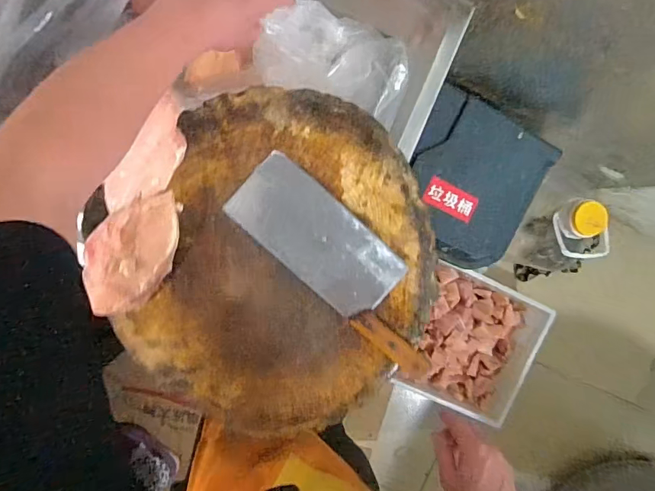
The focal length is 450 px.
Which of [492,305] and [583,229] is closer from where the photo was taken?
[583,229]

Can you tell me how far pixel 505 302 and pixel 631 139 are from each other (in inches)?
21.79

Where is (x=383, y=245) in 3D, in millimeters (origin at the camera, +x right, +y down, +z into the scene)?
(73, 0, 579)

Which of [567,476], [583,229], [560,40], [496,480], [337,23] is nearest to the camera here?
[496,480]

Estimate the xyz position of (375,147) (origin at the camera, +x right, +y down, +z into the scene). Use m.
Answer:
(0.061, -0.125, 0.569)

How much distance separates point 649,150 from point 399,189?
808 millimetres

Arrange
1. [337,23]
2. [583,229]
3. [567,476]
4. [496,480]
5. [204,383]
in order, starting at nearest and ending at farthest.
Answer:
[496,480], [204,383], [337,23], [583,229], [567,476]

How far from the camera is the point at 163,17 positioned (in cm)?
41.6

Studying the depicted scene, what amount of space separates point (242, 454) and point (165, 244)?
28.5 centimetres

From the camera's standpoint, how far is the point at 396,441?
4.440 feet

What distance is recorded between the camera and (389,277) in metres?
0.576

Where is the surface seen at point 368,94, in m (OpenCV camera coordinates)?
(0.060, -0.219, 0.645)

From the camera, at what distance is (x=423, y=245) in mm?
587

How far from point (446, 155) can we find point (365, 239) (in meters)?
0.555

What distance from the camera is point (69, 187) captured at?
0.315 meters

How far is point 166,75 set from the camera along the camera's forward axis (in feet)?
1.357

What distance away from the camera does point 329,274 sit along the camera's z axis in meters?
0.569

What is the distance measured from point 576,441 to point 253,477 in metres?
1.114

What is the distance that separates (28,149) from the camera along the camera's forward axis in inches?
11.23

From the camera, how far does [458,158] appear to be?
1.037 metres

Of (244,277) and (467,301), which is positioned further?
(467,301)

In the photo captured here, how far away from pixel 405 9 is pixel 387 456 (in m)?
1.202

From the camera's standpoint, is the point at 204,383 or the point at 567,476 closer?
the point at 204,383
